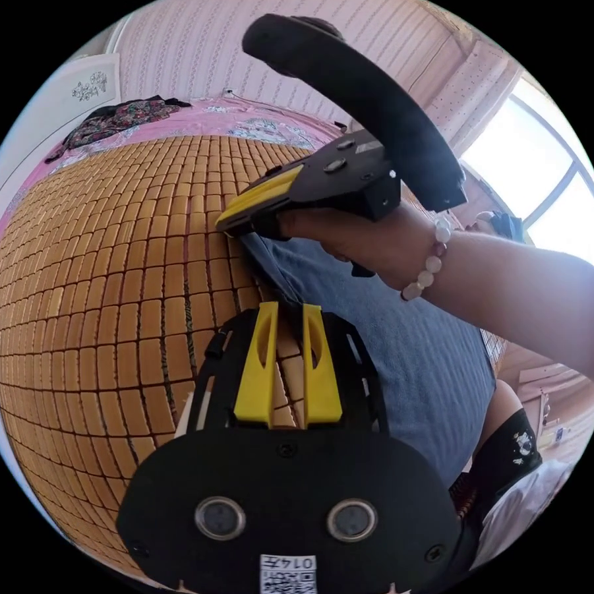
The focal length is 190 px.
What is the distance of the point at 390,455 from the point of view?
40mm

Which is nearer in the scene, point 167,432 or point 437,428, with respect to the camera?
point 167,432

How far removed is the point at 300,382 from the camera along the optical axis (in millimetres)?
185

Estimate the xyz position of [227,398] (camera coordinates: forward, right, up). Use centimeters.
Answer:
(6.3, -2.7, -3.9)

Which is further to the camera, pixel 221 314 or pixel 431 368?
pixel 431 368

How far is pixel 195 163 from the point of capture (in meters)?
0.323

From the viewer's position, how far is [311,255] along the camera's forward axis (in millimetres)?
276

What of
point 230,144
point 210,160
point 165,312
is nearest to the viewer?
point 165,312

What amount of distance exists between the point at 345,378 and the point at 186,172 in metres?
0.444

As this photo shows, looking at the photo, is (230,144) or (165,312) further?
(230,144)

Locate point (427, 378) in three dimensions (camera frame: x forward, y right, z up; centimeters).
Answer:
(25.0, 22.2, -13.6)

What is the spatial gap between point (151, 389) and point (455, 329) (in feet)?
1.849

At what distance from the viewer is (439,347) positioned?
29.6 cm

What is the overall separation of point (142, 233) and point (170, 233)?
4.6 cm

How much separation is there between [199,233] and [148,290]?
10.7cm

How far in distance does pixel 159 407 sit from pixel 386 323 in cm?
31.5

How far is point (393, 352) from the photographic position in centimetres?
25.0

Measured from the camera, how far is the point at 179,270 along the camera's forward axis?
0.652 feet

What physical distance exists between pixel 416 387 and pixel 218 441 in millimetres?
300

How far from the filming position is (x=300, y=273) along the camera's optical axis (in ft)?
0.829

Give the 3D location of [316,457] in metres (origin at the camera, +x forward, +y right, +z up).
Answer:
(0.042, 0.006, -0.047)

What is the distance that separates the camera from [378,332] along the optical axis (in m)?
0.257

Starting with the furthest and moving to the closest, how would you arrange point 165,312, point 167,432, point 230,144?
1. point 230,144
2. point 165,312
3. point 167,432
